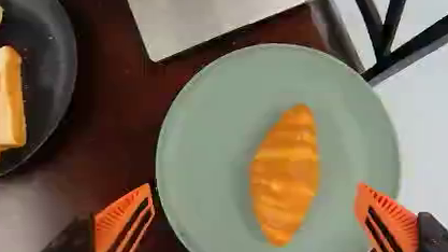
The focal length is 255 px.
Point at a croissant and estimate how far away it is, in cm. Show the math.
Pixel: (286, 176)
Edge pixels: (284, 111), (284, 244)
Apparent size = 244 - 111 = 133 px
Physical size ≈ 13.1 cm
Depth = focal length × physical size / apparent size = 255 × 13.1 / 133 = 25.1 cm
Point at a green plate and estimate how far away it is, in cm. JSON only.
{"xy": [205, 107], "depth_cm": 27.8}
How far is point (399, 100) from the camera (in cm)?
97.1
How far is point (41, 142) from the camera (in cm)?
27.0
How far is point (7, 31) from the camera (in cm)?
29.9
